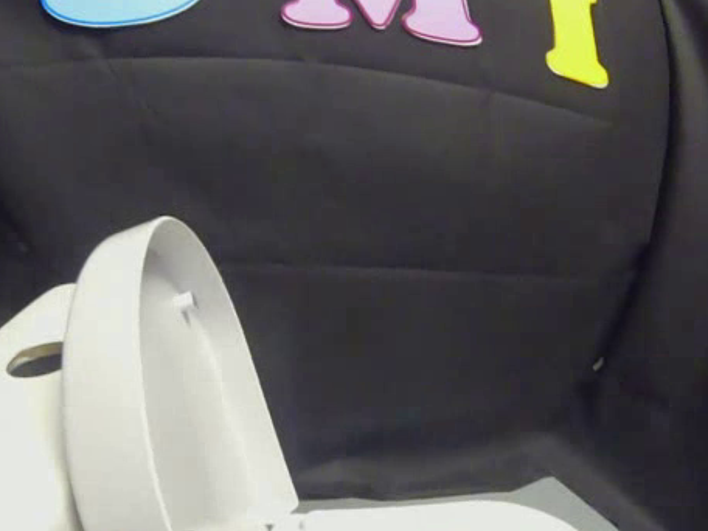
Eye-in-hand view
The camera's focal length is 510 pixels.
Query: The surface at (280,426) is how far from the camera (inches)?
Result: ~37.4 in
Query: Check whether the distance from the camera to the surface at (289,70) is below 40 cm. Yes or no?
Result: No
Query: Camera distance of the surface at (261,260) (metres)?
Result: ~0.840 m
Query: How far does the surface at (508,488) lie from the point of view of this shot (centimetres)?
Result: ~108.6 cm
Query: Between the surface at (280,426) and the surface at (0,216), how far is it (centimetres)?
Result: ~70.0 cm
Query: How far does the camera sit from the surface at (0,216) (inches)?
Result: ~28.2 in
